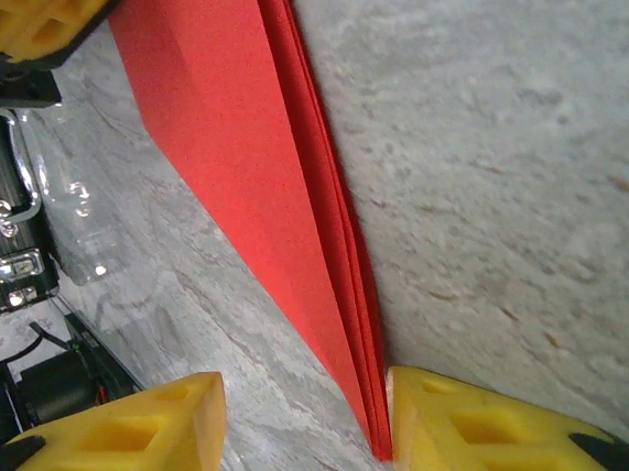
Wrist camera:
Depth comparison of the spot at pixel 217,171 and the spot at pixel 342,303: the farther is the spot at pixel 217,171.
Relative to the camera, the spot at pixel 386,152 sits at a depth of 3.1 inches.
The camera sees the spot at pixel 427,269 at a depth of 3.2 inches.
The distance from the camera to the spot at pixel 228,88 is 4.1 inches.
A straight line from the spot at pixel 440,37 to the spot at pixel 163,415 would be 2.9 inches long.
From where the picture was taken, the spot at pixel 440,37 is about 2.5 inches away.
